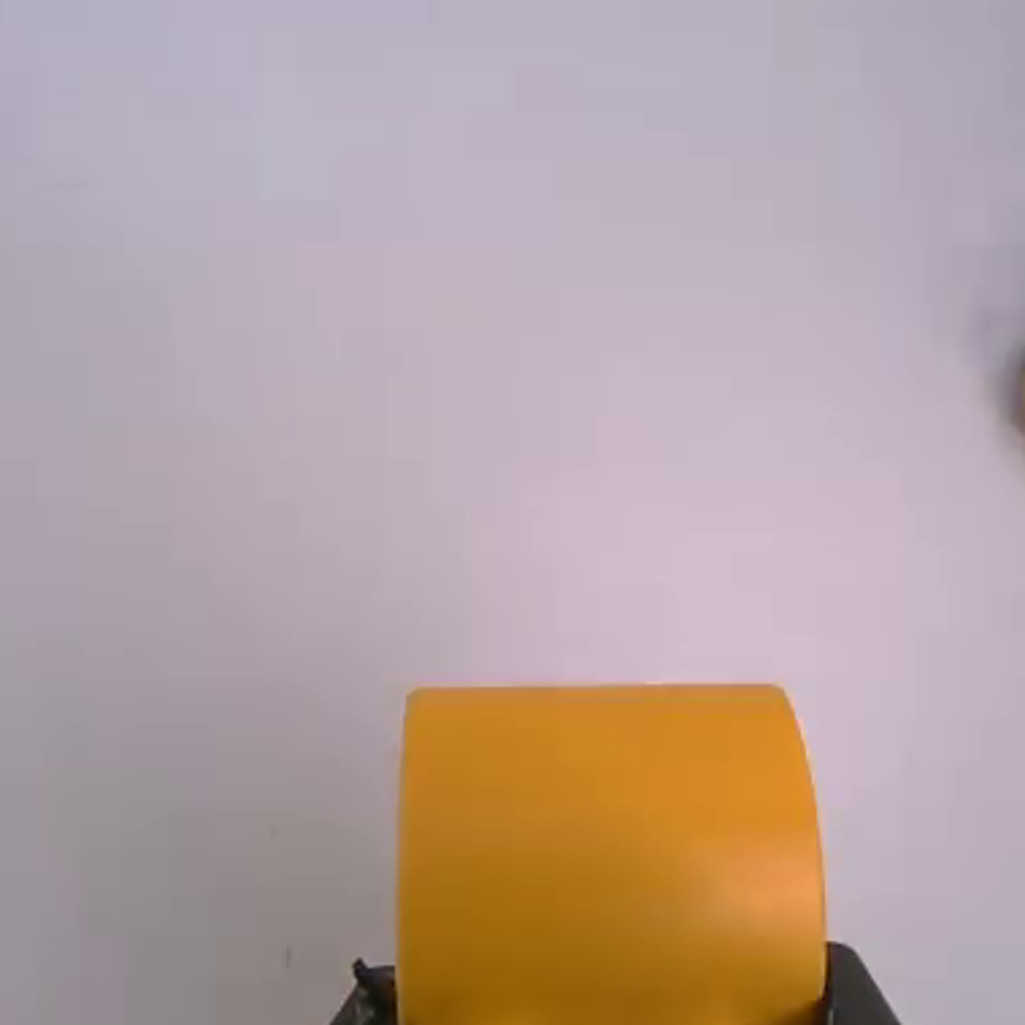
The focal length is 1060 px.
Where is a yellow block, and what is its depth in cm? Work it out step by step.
Position in the image: (612, 910)
Edges: (401, 984), (823, 984)
Span in pixels = 823 − 401 = 422 px
Physical span ≈ 3.0 cm
Distance = focal length × physical span ÷ span in pixels = 1060 × 3.0 ÷ 422 = 7.5 cm
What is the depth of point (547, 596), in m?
0.24
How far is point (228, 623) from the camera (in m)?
0.23
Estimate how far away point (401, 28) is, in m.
0.25
